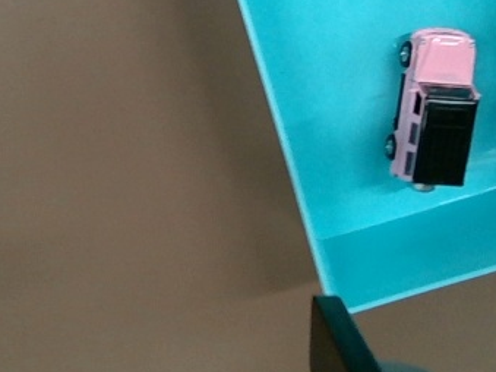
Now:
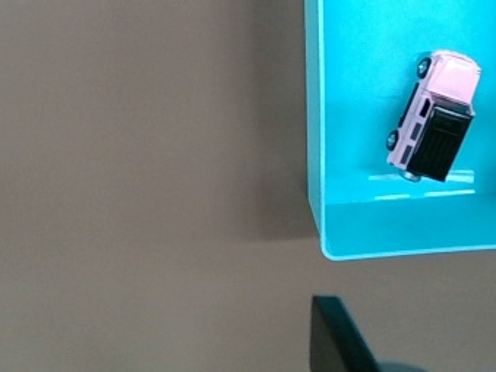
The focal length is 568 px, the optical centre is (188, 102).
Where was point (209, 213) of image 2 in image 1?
[200, 275]
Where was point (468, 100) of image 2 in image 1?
[469, 81]
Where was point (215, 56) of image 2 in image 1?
[159, 98]
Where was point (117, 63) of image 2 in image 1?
[51, 132]
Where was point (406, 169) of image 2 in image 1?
[412, 180]
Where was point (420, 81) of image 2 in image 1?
[406, 71]
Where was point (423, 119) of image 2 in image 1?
[418, 117]
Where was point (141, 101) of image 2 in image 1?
[89, 168]
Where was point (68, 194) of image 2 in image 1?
[35, 288]
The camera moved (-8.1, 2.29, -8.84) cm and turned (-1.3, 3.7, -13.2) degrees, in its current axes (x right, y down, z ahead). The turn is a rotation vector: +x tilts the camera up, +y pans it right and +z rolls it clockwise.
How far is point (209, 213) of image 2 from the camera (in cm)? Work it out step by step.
Match in image 1: (200, 275)
Lens distortion: small
Corrected for the turn = (200, 275) rotated by (1.3, -3.7, 13.2) degrees = (125, 256)
Parallax in x = 125 - 209 = -84 px
Pixels from centre = 125 - 188 = -63 px
Depth = (focal length * move right - pixels from centre * move ahead) / parallax = (568 * (-8.1) - (-63) * (-8.84)) / (-84) = (-4600.8 - 556.92) / (-84) = -5157.72 / (-84) = 61.4 cm
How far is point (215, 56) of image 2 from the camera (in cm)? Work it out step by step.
Match in image 1: (159, 98)
Lens distortion: small
Corrected for the turn = (159, 98) rotated by (1.3, -3.7, 13.2) degrees = (126, 74)
Parallax in x = 126 - 215 = -89 px
Pixels from centre = 126 - 188 = -62 px
Depth = (focal length * move right - pixels from centre * move ahead) / parallax = (568 * (-8.1) - (-62) * (-8.84)) / (-89) = (-4600.8 - 548.08) / (-89) = -5148.88 / (-89) = 57.9 cm
